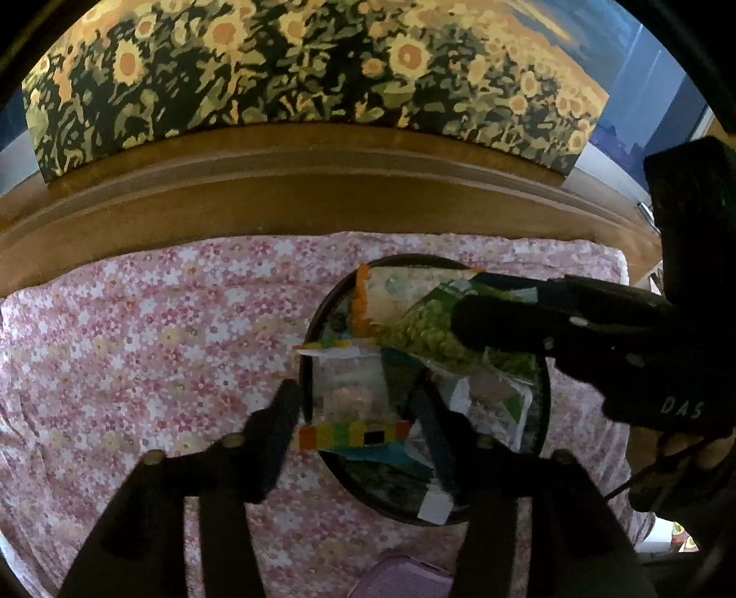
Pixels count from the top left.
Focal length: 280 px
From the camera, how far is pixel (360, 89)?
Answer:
It's 13.7 cm away.
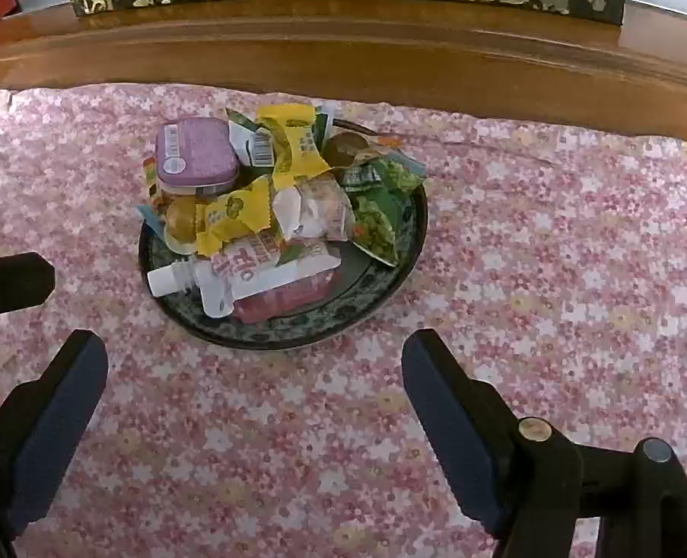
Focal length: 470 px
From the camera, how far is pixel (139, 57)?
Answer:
It's 34.1 cm away.
